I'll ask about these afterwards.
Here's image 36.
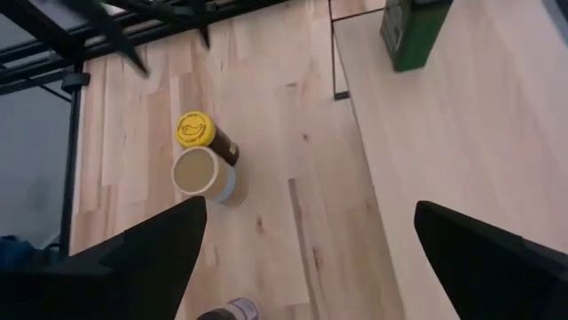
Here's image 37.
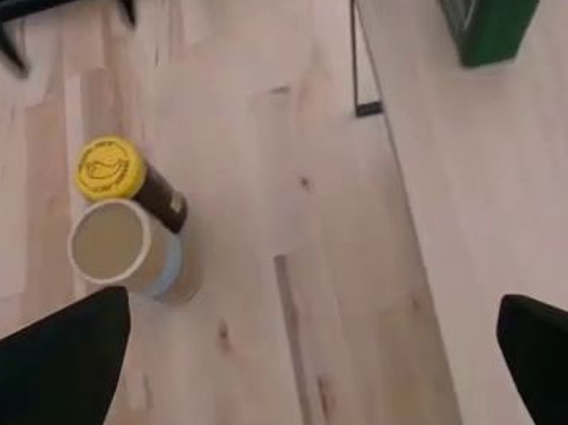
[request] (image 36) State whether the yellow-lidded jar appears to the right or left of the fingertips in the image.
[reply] left
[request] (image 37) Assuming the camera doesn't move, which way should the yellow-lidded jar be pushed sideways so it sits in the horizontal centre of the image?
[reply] right
